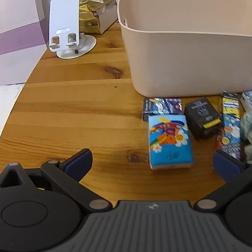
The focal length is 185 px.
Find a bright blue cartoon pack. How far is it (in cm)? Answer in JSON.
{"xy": [169, 141], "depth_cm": 20.5}
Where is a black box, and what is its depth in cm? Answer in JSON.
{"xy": [202, 118], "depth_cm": 21.2}
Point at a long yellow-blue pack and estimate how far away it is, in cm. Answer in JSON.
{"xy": [229, 128], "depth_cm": 21.2}
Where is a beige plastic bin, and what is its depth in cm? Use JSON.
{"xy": [212, 54], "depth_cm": 19.6}
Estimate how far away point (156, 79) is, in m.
0.230
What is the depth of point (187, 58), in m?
0.199
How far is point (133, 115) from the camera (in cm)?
25.5
